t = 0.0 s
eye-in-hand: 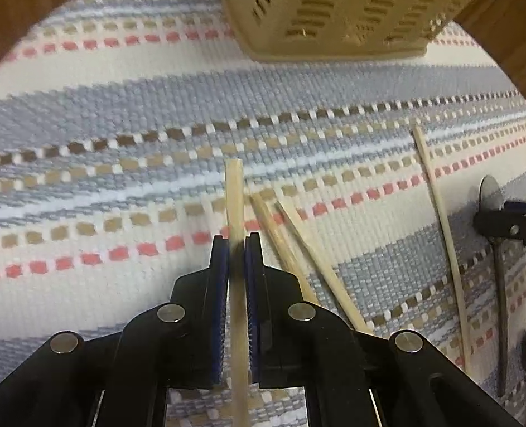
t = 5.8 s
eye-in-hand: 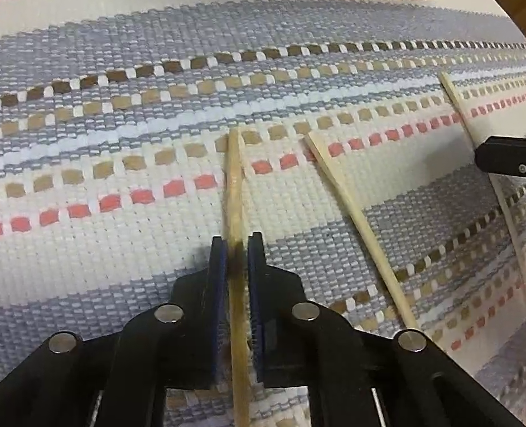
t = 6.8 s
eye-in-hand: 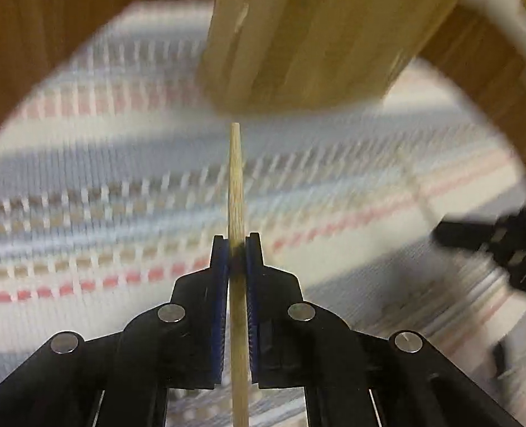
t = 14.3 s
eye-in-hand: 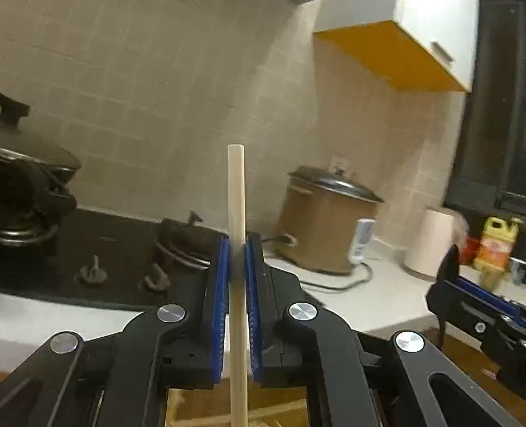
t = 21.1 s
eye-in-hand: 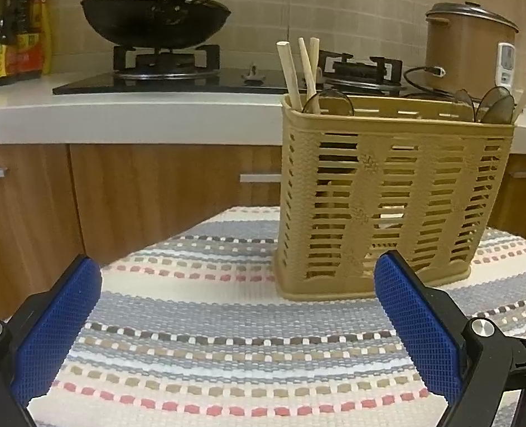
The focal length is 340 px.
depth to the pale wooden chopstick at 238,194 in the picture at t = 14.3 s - 0.14 m
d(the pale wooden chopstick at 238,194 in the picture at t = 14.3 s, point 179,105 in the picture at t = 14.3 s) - 0.81 m
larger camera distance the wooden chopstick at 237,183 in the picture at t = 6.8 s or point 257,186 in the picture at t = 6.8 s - point 257,186 in the picture at t = 6.8 s
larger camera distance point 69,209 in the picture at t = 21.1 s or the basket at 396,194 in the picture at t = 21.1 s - point 69,209 in the picture at t = 21.1 s
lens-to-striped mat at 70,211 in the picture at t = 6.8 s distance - 0.17 m
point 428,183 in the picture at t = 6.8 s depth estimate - 0.27 m
